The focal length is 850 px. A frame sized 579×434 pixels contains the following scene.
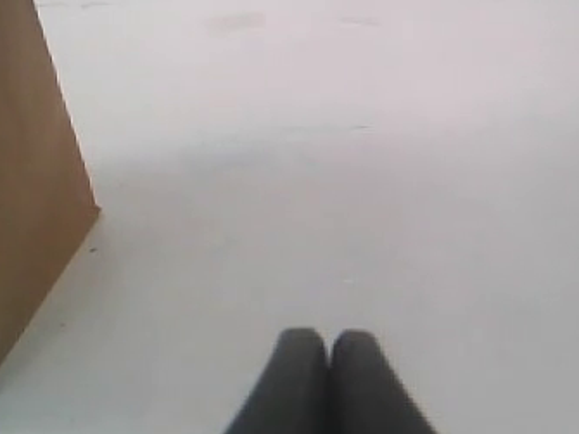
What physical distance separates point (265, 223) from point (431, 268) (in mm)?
90

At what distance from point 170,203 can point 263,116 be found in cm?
9.6

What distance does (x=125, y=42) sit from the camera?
64.0cm

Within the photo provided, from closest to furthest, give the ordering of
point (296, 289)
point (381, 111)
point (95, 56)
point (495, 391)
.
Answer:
point (495, 391)
point (296, 289)
point (381, 111)
point (95, 56)

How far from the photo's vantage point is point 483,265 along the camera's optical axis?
0.38 metres

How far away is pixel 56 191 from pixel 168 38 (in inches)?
10.25

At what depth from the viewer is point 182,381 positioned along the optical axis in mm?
348

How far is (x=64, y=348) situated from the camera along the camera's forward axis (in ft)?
1.22

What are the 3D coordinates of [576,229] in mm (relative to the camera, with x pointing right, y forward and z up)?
(134, 394, -6)

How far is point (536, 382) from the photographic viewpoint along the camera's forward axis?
0.32m

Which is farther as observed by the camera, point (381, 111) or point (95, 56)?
point (95, 56)

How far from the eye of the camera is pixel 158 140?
51.1 cm

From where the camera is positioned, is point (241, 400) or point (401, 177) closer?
point (241, 400)

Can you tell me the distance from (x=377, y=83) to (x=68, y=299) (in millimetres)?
242

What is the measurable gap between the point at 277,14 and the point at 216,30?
4.9cm

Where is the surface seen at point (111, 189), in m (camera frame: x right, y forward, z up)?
(-0.098, 0.473, 0.015)

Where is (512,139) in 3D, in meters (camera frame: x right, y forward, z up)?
(0.123, 0.464, 0.043)

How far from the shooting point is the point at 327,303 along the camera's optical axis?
375mm

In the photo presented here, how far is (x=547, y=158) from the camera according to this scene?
1.458 ft

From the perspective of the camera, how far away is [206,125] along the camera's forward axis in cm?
52.0

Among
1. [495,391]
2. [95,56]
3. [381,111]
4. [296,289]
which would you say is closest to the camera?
[495,391]

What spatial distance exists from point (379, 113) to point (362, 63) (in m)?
0.07

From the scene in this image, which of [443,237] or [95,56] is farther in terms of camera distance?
[95,56]
